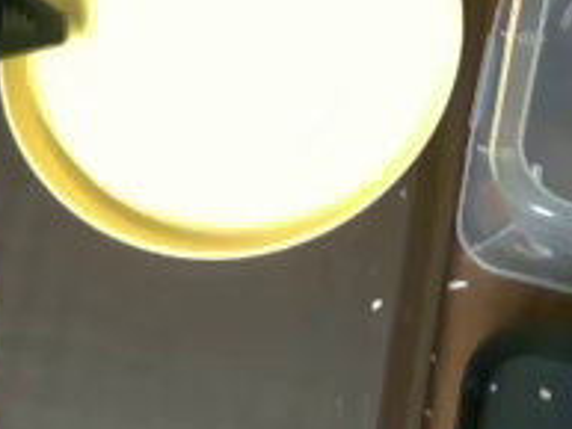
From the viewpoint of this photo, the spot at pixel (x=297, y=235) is thirty-seven centimetres away.
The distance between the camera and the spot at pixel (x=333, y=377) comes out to thirty-seven centimetres.
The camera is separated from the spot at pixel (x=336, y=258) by thirty-eight centimetres.
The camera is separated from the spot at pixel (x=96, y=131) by forty centimetres.
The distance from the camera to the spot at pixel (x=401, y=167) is thirty-seven centimetres.
